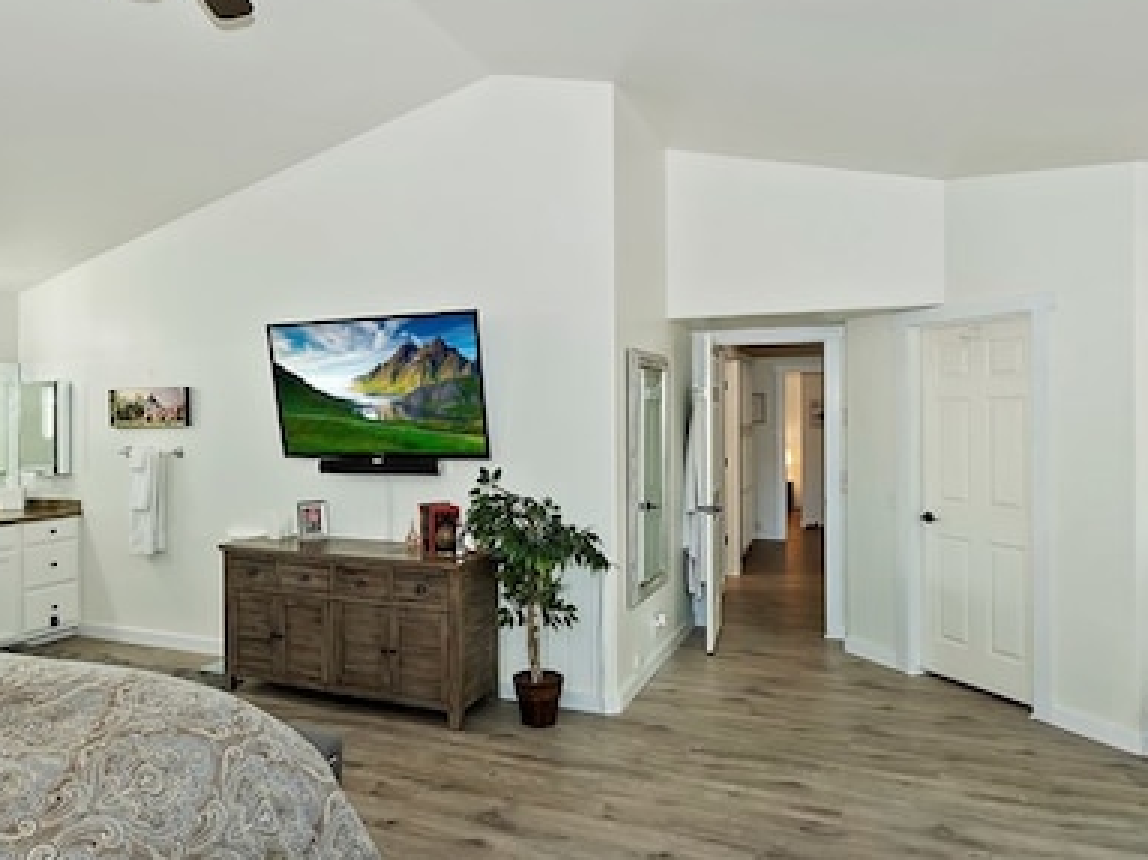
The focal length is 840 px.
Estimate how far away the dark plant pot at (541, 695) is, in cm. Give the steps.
Opposite edges: (540, 670), (540, 729)
Real size ~ 28.8 cm
Size in the image = 729 - 670 = 59 px
Distance = focal length * real size / size in the image = 840 * 28.8 / 59 = 410.0 cm
